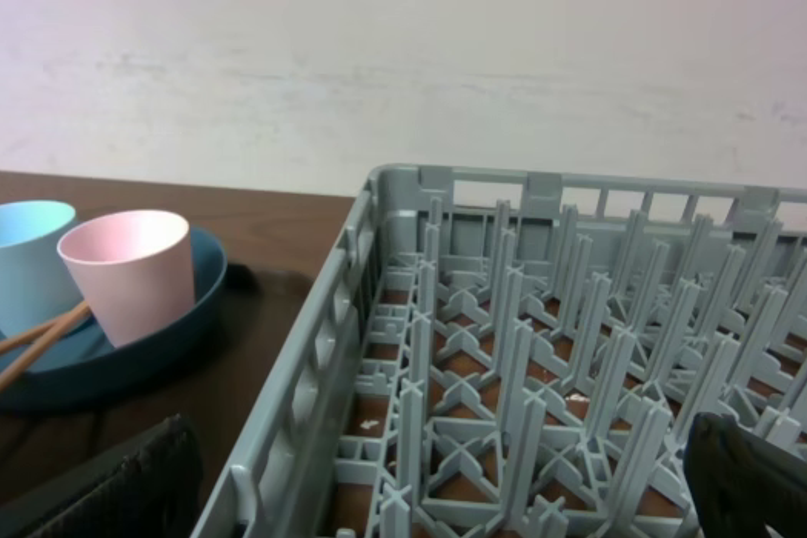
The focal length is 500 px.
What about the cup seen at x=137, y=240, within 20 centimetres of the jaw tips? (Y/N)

N

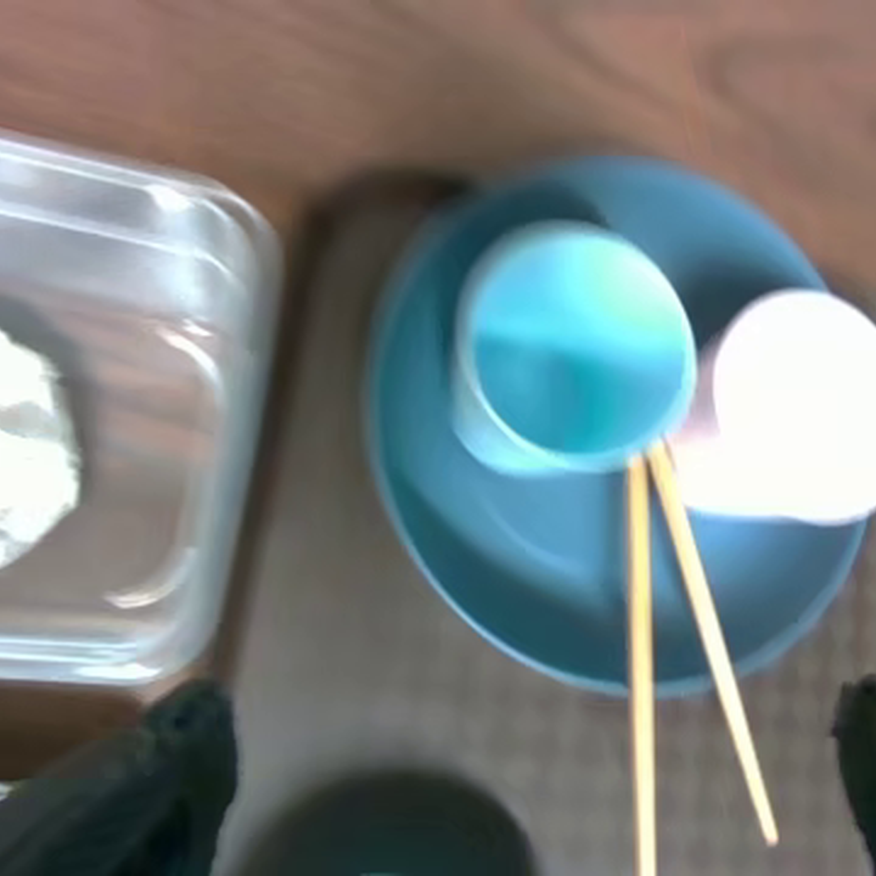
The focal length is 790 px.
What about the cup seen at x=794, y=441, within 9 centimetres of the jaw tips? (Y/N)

N

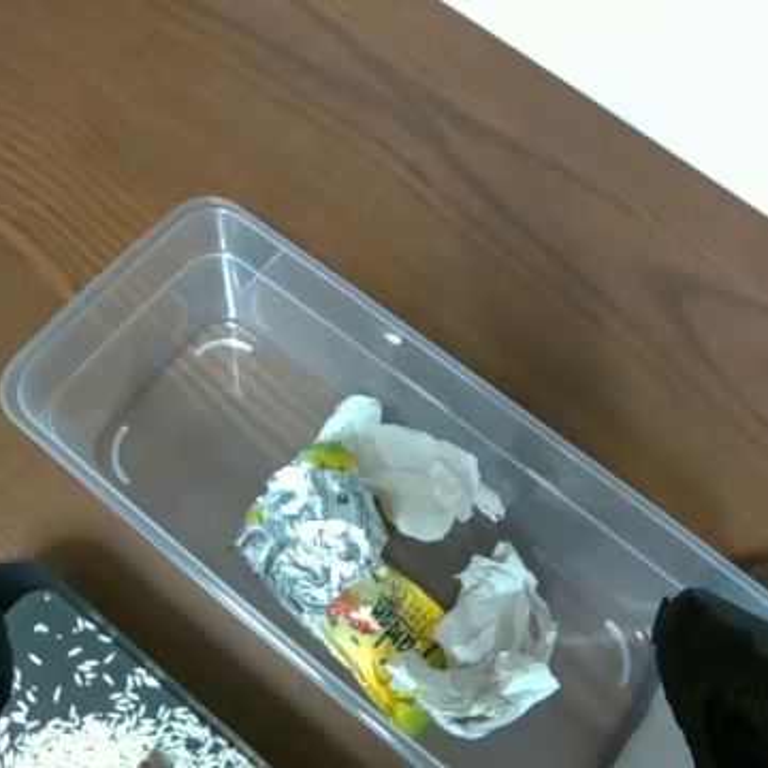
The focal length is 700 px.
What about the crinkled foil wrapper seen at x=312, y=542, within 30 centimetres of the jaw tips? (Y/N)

Y

